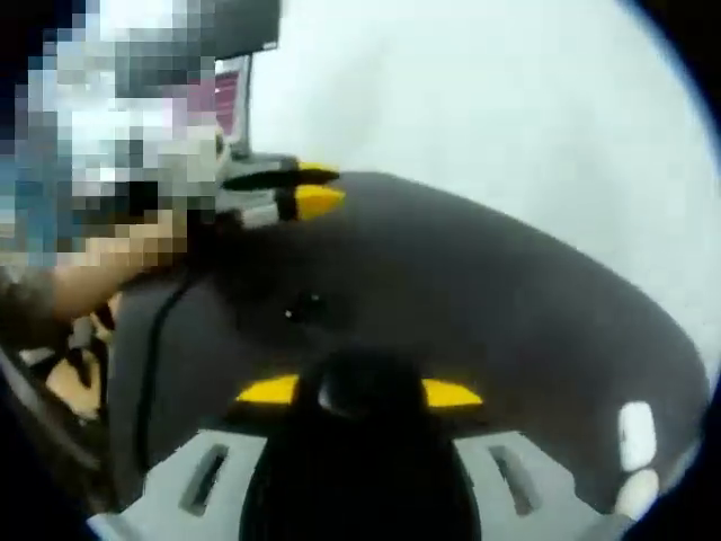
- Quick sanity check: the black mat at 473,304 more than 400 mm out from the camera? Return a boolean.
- false
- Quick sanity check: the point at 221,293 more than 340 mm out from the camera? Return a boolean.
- false
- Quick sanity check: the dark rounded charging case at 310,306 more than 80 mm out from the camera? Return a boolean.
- true
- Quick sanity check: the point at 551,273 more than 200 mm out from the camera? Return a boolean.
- true
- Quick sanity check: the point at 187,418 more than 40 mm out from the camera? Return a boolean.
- true
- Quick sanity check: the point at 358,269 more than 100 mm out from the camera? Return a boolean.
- true
